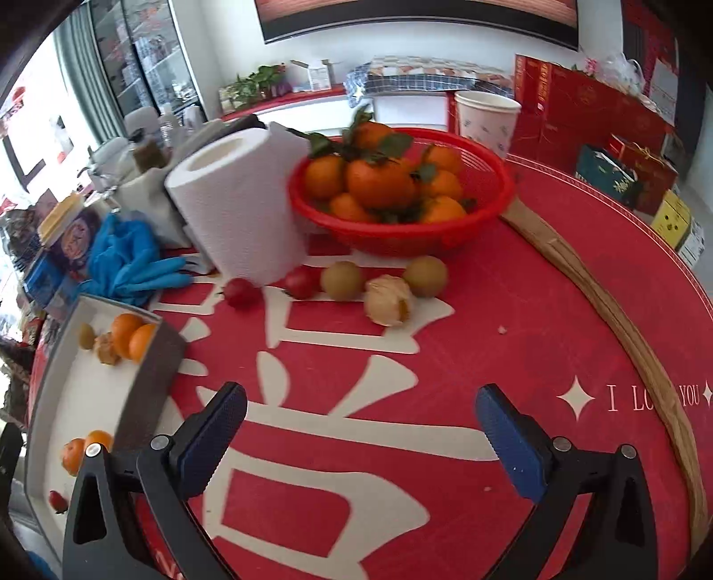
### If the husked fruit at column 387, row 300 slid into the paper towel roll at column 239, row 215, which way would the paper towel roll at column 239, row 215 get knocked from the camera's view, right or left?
Left

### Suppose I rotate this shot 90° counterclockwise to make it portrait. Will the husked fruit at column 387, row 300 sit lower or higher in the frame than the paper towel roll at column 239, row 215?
Higher

